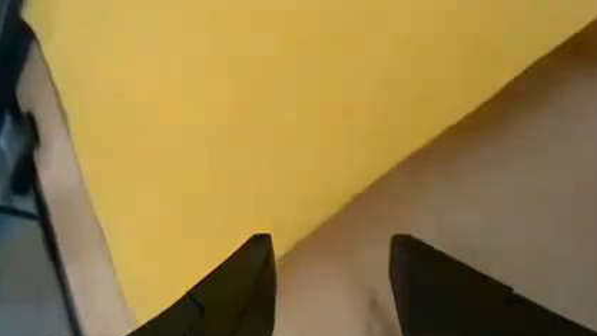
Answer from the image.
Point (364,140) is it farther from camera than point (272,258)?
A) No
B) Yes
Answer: B)
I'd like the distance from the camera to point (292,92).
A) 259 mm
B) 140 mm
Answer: B)
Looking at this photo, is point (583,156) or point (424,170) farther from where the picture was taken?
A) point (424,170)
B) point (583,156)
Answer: A)
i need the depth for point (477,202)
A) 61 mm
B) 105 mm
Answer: B)
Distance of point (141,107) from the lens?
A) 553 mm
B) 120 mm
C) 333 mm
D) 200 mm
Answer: D)
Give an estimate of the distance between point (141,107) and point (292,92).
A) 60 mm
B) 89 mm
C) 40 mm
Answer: B)
